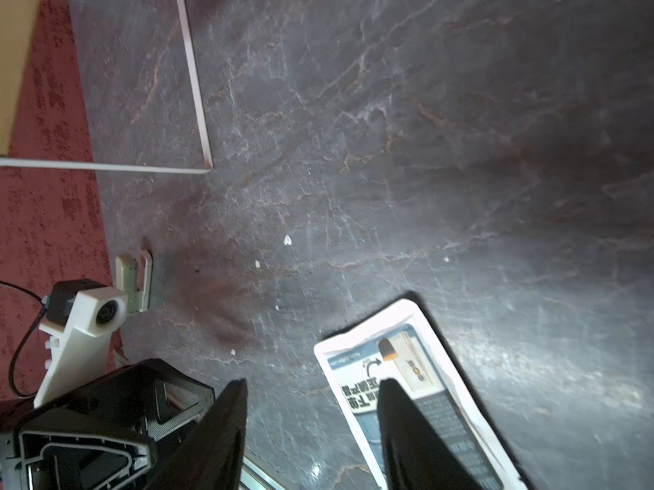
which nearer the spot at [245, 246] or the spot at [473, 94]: The spot at [473, 94]
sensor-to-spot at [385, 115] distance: 17.4 centimeters
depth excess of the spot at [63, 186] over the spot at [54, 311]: 32.1 centimeters
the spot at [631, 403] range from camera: 13.3 centimeters
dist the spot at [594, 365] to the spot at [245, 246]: 25.1 centimeters
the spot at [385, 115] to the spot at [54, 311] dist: 28.2 centimeters
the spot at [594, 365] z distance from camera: 13.7 centimeters
